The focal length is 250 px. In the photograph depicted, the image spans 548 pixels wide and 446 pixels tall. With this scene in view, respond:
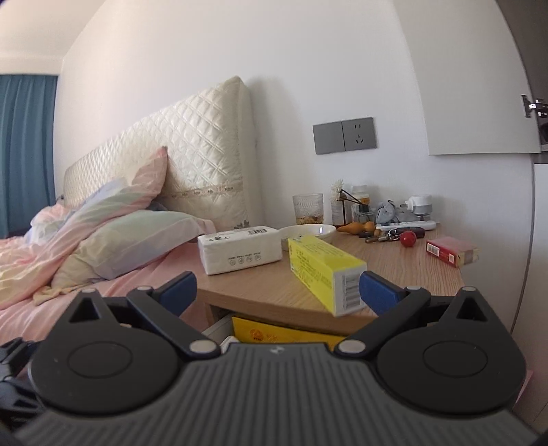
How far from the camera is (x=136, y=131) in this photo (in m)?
0.896

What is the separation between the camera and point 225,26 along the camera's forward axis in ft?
2.438

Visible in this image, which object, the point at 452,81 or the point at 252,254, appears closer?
the point at 252,254

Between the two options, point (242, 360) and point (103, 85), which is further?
point (103, 85)

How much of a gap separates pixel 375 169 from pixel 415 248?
287 millimetres

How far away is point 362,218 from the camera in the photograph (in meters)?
0.566

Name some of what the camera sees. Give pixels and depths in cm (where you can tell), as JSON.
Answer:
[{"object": "glass", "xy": [307, 209]}, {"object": "white tissue pack", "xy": [240, 249], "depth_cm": 40.3}, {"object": "red ball", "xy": [408, 239], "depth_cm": 40.7}, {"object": "long yellow box", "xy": [322, 268], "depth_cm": 25.6}, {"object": "white bowl", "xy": [308, 230]}, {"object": "wall socket", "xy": [344, 136], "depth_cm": 64.4}]

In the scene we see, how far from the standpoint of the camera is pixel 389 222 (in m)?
0.543

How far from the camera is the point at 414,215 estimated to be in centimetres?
54.1

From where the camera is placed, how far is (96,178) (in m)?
1.078

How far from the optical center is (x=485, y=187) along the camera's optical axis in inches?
19.19

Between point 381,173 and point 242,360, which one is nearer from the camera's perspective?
point 242,360

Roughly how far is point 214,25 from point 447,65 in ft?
2.668

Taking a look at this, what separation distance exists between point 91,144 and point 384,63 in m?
1.736

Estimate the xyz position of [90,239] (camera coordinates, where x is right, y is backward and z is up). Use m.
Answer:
(-0.405, -0.438, -0.058)

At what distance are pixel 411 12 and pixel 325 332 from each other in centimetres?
76.8

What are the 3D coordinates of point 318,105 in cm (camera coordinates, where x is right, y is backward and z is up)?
(11.1, -66.2, 29.7)

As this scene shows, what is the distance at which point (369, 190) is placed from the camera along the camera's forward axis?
0.641m
